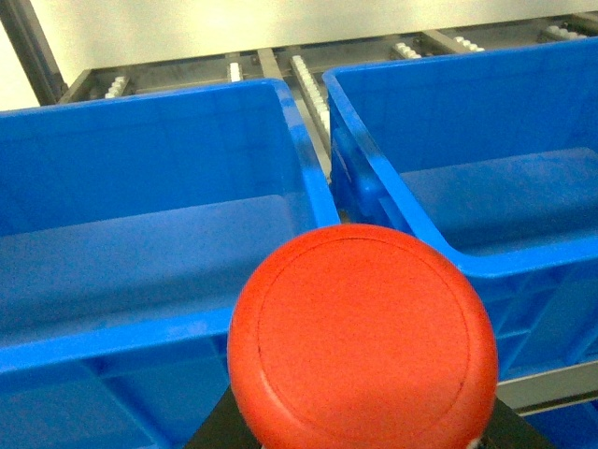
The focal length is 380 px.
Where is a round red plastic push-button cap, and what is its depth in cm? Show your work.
Pixel: (363, 339)
Endpoints: (229, 336), (493, 336)
Apparent size = 493 - 229 = 264 px
True size ≈ 4.9 cm
Distance = focal length · true size / apparent size = 380 · 4.9 / 264 = 7.1 cm
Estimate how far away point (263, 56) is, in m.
0.94
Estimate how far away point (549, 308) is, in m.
0.24
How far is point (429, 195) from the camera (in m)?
0.50
